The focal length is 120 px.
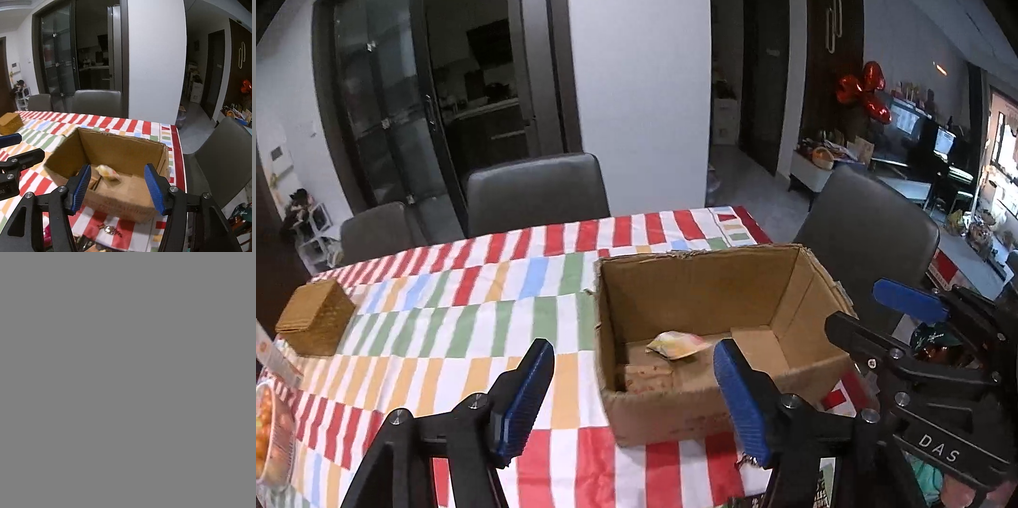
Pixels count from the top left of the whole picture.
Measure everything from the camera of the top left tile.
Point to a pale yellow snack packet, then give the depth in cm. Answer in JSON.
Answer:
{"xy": [108, 172], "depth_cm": 31.7}

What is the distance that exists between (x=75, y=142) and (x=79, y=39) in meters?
3.996

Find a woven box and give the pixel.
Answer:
(8, 123)

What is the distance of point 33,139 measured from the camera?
0.480 m

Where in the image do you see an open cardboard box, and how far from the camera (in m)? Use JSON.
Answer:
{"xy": [122, 147], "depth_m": 0.289}

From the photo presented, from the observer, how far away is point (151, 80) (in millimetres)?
1209

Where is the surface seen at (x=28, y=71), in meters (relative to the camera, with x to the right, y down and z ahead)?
(-1.684, -1.009, 1.419)

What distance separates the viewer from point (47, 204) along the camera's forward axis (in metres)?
0.056

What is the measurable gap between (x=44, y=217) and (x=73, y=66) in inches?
65.51

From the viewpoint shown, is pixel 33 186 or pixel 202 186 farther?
pixel 202 186

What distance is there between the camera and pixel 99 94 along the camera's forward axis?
0.758 m

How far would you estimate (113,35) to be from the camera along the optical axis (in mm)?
1203

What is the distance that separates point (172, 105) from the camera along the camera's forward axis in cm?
130.3

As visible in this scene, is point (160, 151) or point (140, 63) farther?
point (140, 63)

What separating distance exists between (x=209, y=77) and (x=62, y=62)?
3.299m

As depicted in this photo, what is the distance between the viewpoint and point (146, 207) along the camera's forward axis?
13.7 centimetres

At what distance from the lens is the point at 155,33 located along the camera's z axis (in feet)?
2.992

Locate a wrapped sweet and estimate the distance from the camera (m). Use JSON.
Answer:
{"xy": [109, 229], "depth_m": 0.194}

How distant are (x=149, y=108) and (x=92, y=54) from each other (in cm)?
305.5

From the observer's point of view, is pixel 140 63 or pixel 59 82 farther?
pixel 59 82

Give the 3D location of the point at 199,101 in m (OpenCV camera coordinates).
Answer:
(2.142, -0.744, 2.962)
